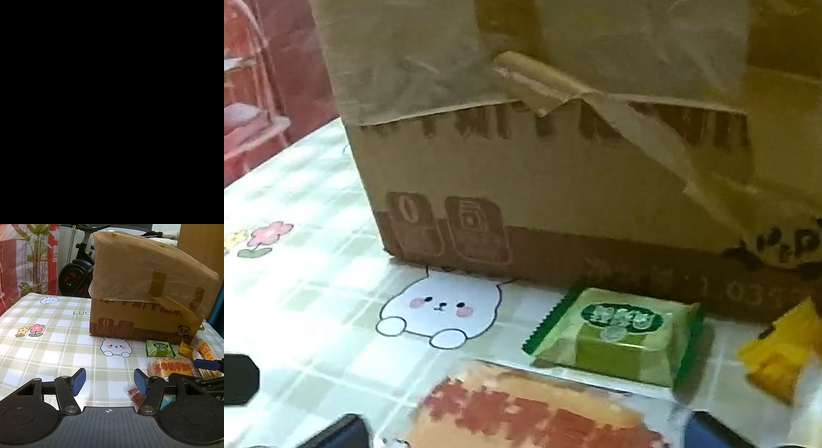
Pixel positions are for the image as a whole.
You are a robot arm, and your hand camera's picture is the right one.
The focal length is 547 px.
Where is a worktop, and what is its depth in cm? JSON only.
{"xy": [289, 308], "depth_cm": 31.6}
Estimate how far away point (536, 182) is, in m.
0.252
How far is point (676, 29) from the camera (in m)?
0.179
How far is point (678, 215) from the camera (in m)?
0.229
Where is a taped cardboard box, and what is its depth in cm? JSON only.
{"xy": [625, 74], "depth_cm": 19.9}
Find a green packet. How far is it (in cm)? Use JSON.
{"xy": [618, 337], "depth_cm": 22.9}
